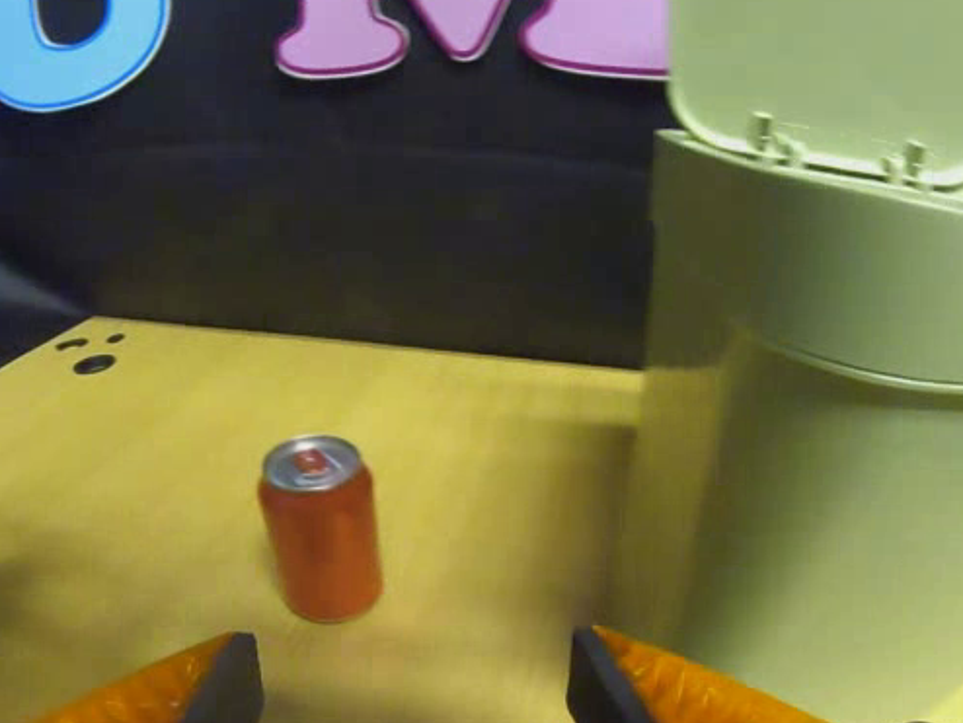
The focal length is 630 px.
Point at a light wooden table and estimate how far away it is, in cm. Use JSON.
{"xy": [34, 497], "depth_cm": 47.3}
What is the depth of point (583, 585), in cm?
38.0
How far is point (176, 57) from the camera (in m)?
0.500
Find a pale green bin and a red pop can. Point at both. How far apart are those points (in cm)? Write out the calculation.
Pale green bin: at (911, 476), depth ~ 12.3 cm
Red pop can: at (322, 529), depth ~ 32.6 cm
Gap across the image ~ 18.9 cm
Depth gap = 32.6 - 12.3 = 20.3 cm
Distance = sqrt(gap across the image**2 + depth gap**2) = sqrt(18.9**2 + 20.3**2) = 27.7 cm
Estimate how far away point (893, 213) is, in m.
0.098
